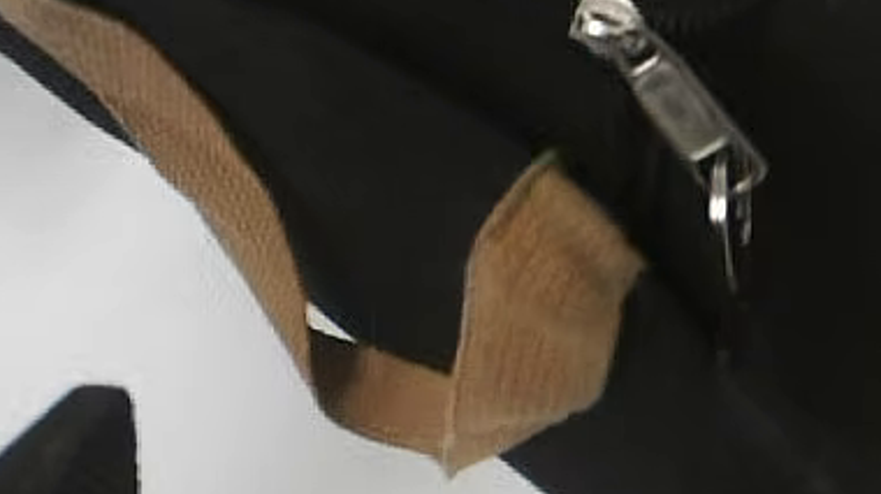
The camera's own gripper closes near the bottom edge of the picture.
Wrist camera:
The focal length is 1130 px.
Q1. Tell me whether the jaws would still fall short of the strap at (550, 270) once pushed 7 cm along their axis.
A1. No.

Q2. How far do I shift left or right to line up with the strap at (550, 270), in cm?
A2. 2.2 right

